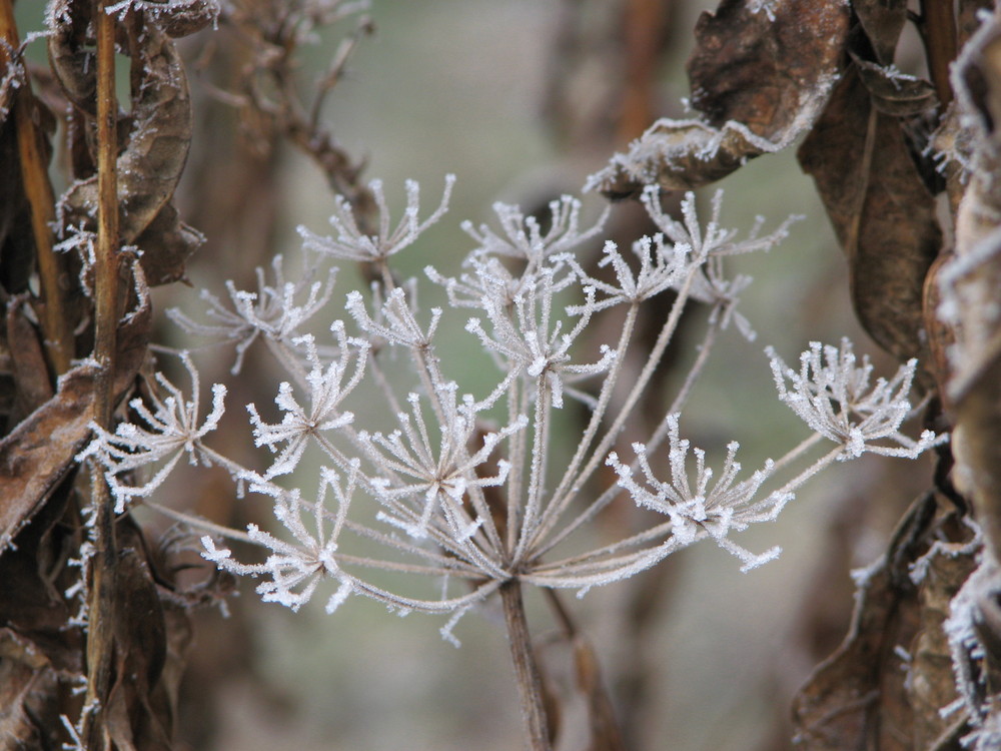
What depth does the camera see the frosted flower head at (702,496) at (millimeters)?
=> I'd estimate 146 mm.
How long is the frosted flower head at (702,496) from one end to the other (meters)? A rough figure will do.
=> It's 0.02 m long.
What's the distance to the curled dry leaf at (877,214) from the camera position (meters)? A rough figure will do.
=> It's 0.17 m away.
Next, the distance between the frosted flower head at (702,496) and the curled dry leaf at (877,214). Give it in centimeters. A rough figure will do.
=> Straight line: 5 cm.
